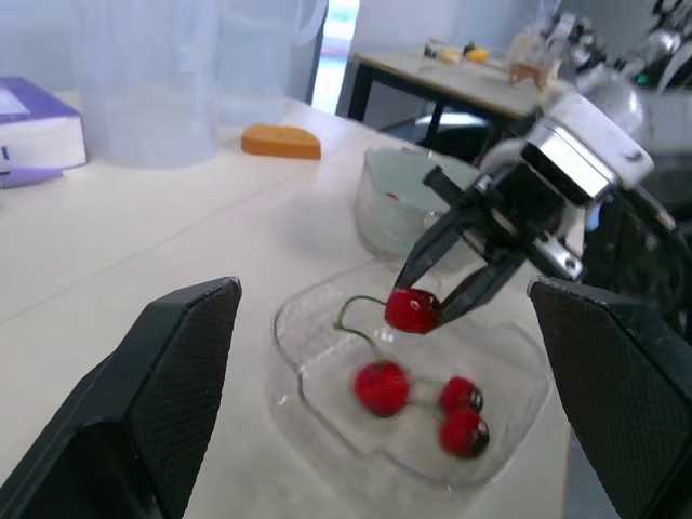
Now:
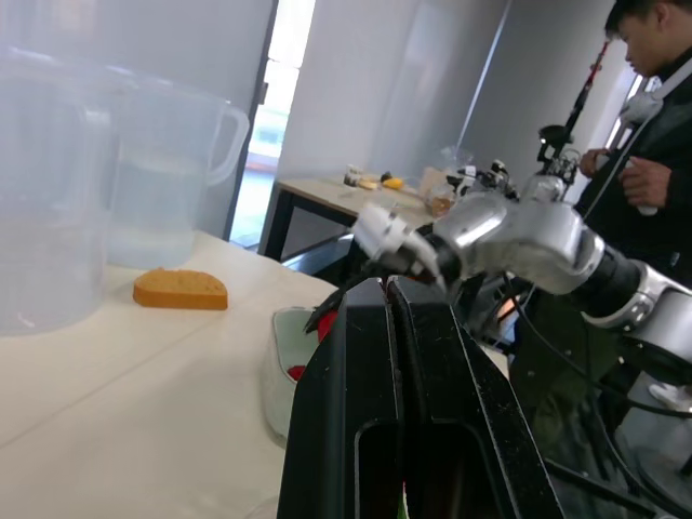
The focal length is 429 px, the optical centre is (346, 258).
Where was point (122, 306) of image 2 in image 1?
[234, 154]
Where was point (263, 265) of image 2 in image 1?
[349, 126]
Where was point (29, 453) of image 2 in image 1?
[191, 241]
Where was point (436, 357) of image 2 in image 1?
on the gripper
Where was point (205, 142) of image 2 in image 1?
[293, 0]
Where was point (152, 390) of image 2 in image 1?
[269, 211]
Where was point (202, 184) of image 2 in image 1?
[292, 44]
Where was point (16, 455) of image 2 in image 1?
[184, 241]
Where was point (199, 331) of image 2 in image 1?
[299, 174]
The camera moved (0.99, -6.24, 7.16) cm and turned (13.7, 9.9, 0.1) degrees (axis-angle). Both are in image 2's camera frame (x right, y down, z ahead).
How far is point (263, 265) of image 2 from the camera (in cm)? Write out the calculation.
Match in image 1: (349, 126)
Lens distortion: small
With the camera's turn undone = (349, 126) rotated by (-13.7, -9.9, -0.1) degrees = (275, 232)
Shift in y = 232 - 265 = -33 px
Pixels from centre = 232 - 258 = -26 px
Depth = (focal length * move down - pixels from centre * move ahead) / shift = (429 * (-6.24) - (-26) * 7.16) / (-33) = (-2676.96 - (-186.16)) / (-33) = -2490.8 / (-33) = 75.5 cm
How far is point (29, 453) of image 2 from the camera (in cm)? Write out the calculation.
Match in image 1: (191, 241)
Lens distortion: small
With the camera's turn undone = (191, 241) rotated by (-13.7, -9.9, -0.1) degrees = (96, 348)
Shift in y = 348 - 453 = -105 px
Pixels from centre = 348 - 258 = 90 px
Depth = (focal length * move down - pixels from centre * move ahead) / shift = (429 * (-6.24) - 90 * 7.16) / (-105) = (-2676.96 - 644.4) / (-105) = -3321.36 / (-105) = 31.6 cm
